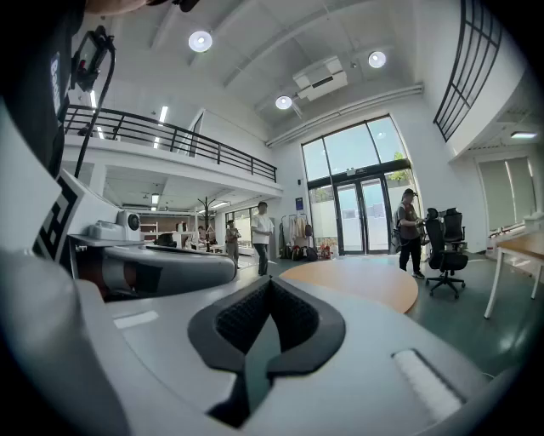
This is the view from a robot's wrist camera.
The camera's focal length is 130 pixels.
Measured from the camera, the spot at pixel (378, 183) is three hundred eight centimetres away.
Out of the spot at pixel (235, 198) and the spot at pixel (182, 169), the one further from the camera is the spot at pixel (235, 198).
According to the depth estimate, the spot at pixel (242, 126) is three hundred ninety-five centimetres from the camera.
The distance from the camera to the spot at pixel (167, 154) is one hundred eighty-five centimetres.
